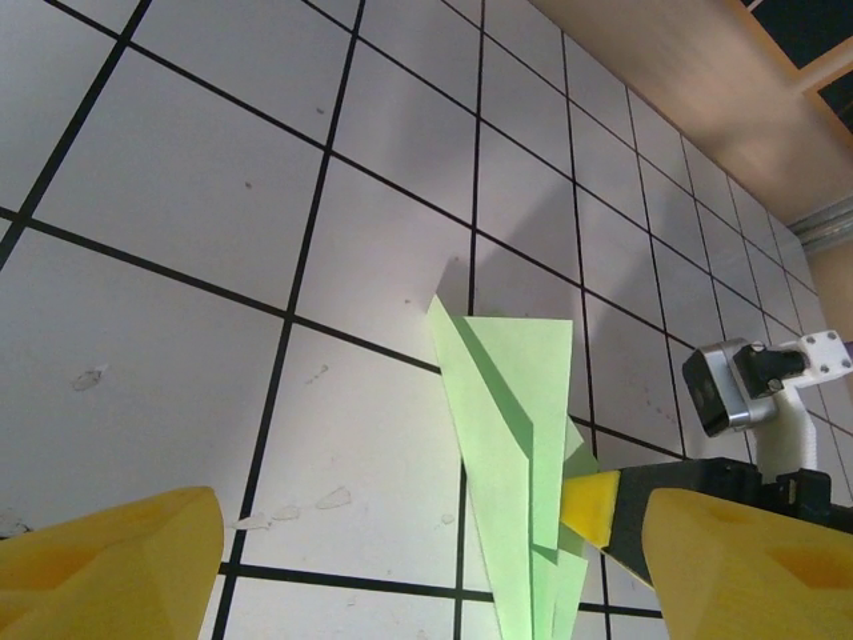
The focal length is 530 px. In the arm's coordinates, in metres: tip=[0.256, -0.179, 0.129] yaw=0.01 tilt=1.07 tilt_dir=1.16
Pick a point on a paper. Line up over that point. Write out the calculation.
Paper: pixel (504, 366)
Going straight down, the gripper lands at: (217, 549)
Gap right in the picture ≈ 0.104 m
Gap up in the picture ≈ 0.081 m
Picture right, in the arm's axes = (cos(yaw), sin(yaw)) = (cos(0.01), sin(0.01)) = (1.000, 0.010)
Picture up, in the arm's axes = (-sin(yaw), cos(yaw)) = (-0.010, 1.000)
Move = gap right · picture right + gap up · picture up = 0.104 · (1.000, 0.010) + 0.081 · (-0.010, 1.000) = (0.103, 0.082) m
New position = tip + move = (0.256, -0.179) + (0.103, 0.082) = (0.359, -0.097) m
Distance to move = √(0.103² + 0.082²) = 0.132 m
Lined up to begin with (within 0.02 m)? 0.132 ≥ 0.02, so no
